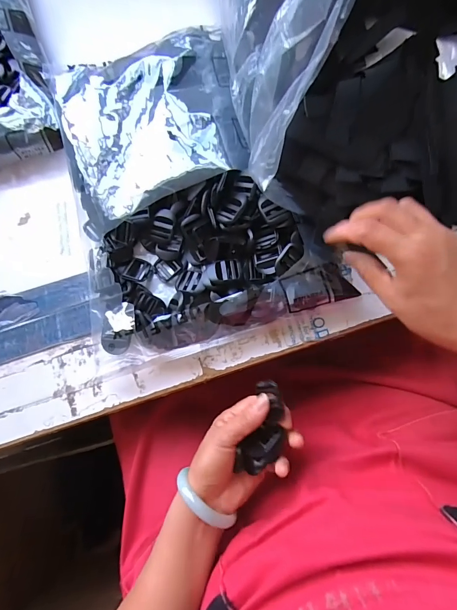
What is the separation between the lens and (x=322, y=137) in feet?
1.183

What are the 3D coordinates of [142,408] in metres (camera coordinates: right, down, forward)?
(-0.114, 0.137, 0.457)

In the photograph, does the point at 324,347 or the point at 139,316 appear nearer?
the point at 139,316

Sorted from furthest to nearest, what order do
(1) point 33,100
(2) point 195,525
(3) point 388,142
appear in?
1. (1) point 33,100
2. (3) point 388,142
3. (2) point 195,525

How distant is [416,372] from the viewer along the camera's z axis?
40.2cm

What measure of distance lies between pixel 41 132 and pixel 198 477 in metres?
0.439

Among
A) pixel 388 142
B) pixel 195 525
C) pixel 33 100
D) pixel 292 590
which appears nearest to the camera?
pixel 292 590

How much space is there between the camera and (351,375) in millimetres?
438

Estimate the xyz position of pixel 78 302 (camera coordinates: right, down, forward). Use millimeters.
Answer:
(-179, -3, 412)

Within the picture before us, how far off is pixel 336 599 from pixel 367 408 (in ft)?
0.682

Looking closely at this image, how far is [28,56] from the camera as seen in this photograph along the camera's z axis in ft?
1.457

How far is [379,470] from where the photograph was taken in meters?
0.338

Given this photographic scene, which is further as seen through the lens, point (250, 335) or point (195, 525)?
point (250, 335)

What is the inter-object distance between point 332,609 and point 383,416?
0.207m

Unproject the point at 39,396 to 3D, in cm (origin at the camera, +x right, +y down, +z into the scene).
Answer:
(-21.5, 10.4, 39.4)

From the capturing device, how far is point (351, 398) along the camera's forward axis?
1.399 ft

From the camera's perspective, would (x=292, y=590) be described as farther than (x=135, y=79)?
No

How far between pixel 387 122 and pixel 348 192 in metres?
0.081

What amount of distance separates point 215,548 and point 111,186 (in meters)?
0.381

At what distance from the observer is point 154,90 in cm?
38.6

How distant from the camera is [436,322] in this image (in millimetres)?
265

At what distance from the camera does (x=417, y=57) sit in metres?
0.372

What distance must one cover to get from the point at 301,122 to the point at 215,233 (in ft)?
0.474
